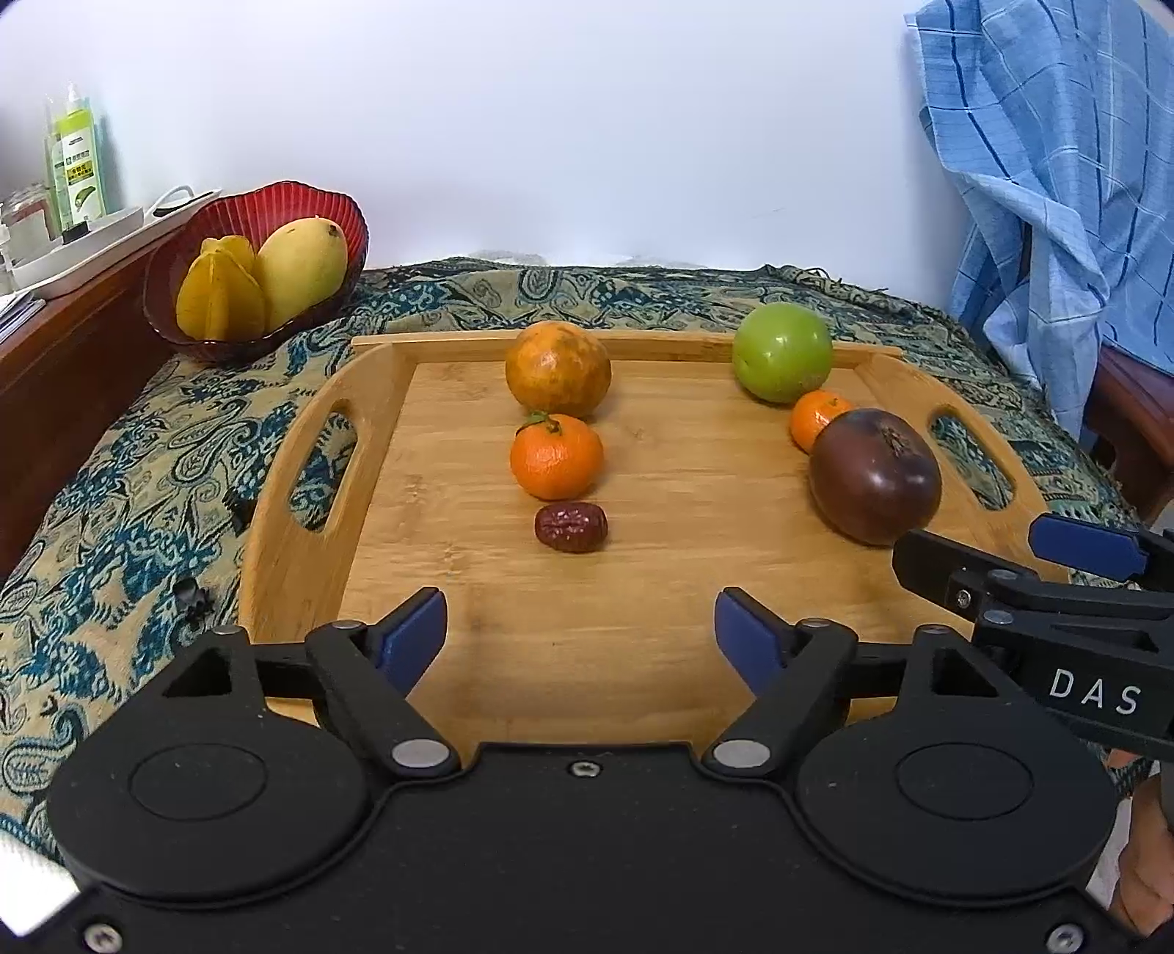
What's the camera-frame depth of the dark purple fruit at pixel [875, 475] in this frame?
20.4 centimeters
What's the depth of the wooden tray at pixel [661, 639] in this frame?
19.0 centimeters
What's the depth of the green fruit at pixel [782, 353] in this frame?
28.1 centimeters
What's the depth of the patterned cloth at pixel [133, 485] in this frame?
26.0 centimeters
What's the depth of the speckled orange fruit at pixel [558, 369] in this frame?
25.7 centimeters
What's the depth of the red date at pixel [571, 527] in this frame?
21.0 centimeters
